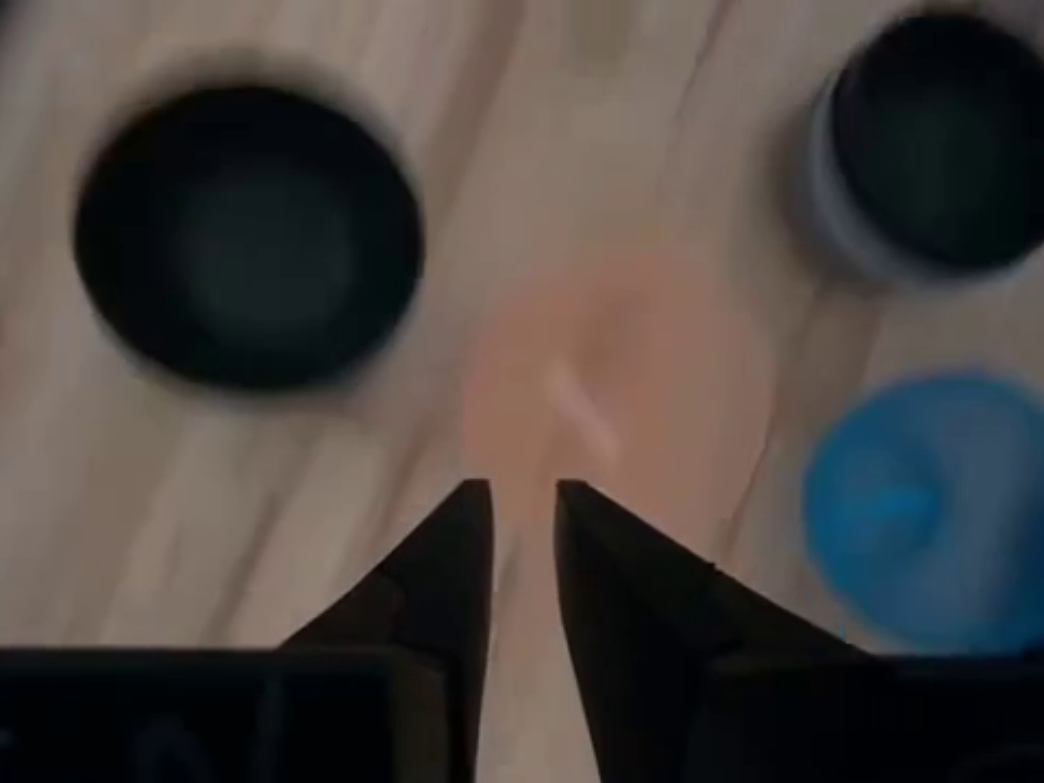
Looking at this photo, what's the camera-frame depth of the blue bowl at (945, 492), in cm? It's 48.4 cm away.
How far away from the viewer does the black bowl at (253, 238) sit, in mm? The camera is 393 mm from the black bowl at (253, 238).
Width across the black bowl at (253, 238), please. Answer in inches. Approximately 6.3 in.
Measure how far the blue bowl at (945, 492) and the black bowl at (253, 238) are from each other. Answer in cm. roughly 48.5 cm
